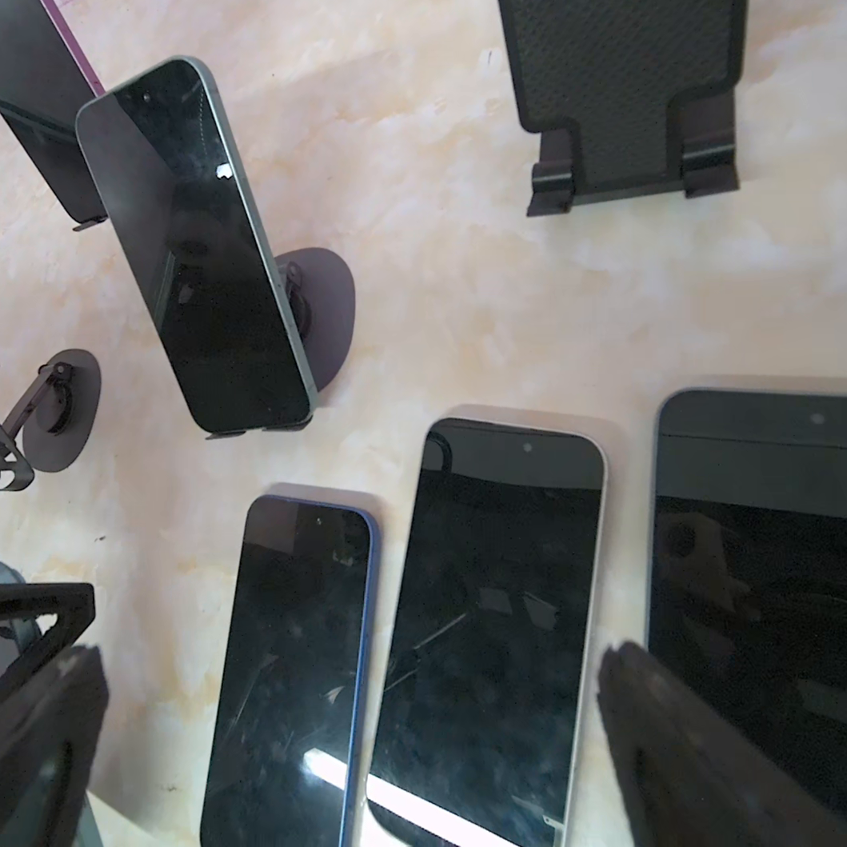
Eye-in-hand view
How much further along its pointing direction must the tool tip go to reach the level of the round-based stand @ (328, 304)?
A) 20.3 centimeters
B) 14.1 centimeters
A)

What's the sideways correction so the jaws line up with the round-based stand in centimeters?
left 0.6 centimeters

